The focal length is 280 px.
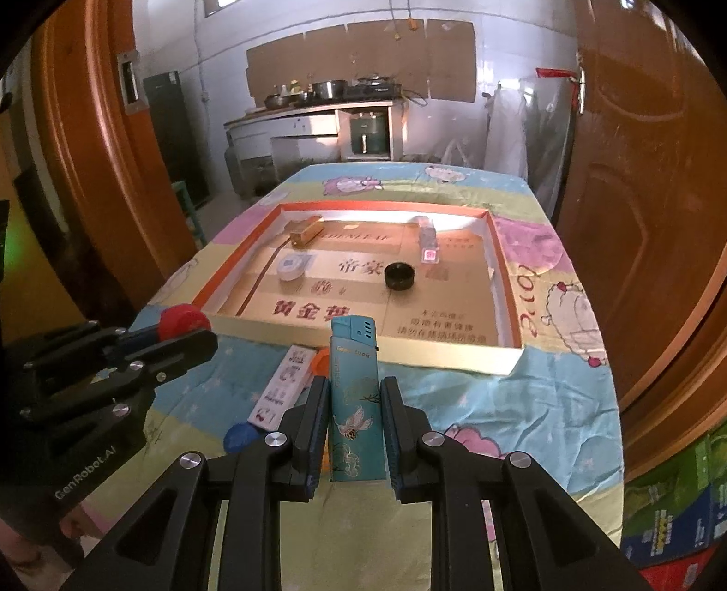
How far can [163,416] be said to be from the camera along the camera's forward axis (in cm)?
18.9

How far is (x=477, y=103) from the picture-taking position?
5.142 ft

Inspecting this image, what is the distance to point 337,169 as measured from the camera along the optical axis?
62.4cm

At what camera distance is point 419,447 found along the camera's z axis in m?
0.07

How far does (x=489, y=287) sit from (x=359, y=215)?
0.20 meters

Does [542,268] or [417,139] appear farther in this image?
[417,139]

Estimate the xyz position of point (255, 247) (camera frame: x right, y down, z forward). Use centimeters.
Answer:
(-14.0, -6.4, 35.0)

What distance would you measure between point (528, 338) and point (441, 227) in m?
0.20

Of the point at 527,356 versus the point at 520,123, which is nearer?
the point at 527,356

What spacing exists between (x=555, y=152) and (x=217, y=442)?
1.69m

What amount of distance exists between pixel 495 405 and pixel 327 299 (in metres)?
0.18

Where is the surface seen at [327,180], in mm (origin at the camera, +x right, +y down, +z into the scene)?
(-76, -244, 566)

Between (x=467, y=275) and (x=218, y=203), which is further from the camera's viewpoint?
(x=218, y=203)

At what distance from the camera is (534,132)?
1.21 m

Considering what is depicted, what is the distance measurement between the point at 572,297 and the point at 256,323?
0.33m

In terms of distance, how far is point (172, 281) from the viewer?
334mm

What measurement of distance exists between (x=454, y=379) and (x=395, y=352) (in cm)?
5.0

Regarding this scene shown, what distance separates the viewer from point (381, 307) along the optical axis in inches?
10.43

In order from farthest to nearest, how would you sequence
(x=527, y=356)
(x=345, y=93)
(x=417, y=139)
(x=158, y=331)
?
1. (x=417, y=139)
2. (x=345, y=93)
3. (x=527, y=356)
4. (x=158, y=331)

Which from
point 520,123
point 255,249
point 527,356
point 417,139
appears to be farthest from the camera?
point 417,139

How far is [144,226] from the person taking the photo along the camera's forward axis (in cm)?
29.3

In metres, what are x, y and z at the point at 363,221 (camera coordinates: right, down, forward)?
(0.001, -0.104, 0.393)

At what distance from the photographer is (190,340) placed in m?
0.12
